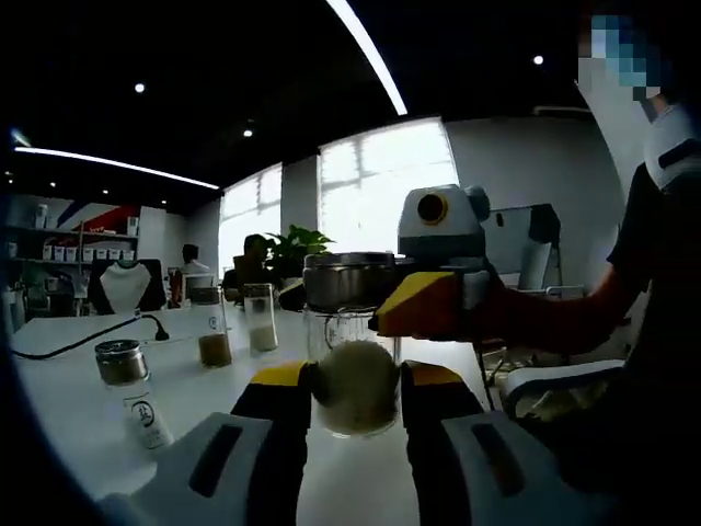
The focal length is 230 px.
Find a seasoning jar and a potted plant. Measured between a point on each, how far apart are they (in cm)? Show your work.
Seasoning jar: at (259, 304), depth ≈ 37.4 cm
Potted plant: at (288, 249), depth ≈ 96.8 cm
Gap in the image plane ≈ 18.2 cm
Depth gap = 96.8 - 37.4 = 59.4 cm
Distance = √(gap in the image plane² + depth gap²) = √(18.2² + 59.4²) = 62.1 cm
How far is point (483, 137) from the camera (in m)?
2.033
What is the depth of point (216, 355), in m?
0.278
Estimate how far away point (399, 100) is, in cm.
185.5
